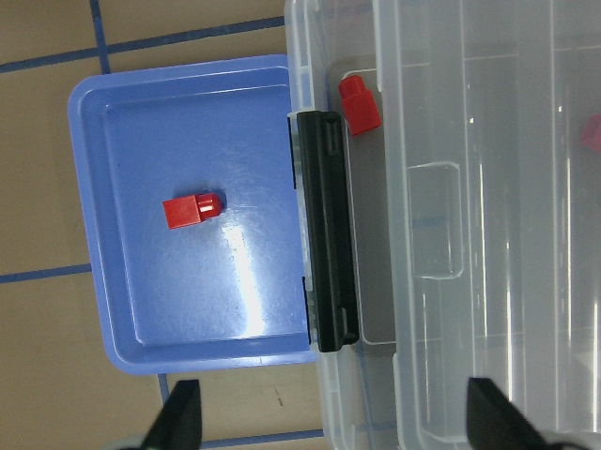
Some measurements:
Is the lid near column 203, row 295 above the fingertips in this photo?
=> Yes
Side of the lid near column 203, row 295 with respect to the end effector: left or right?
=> Left
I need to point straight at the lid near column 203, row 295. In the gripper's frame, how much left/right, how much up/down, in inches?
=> Left: 5.1 inches, down: 2.3 inches
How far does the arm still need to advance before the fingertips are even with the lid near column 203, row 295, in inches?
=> 13.4 inches
